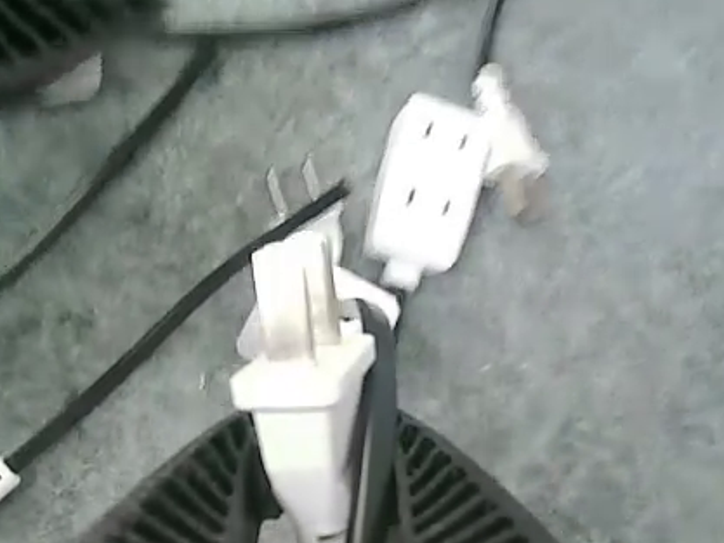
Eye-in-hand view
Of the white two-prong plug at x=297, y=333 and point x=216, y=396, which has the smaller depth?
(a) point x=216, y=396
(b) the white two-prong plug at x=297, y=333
(b) the white two-prong plug at x=297, y=333
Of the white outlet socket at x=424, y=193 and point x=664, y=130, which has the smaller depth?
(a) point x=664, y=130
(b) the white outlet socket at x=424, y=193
(b) the white outlet socket at x=424, y=193
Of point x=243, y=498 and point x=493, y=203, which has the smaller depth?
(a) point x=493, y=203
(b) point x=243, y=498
(b) point x=243, y=498
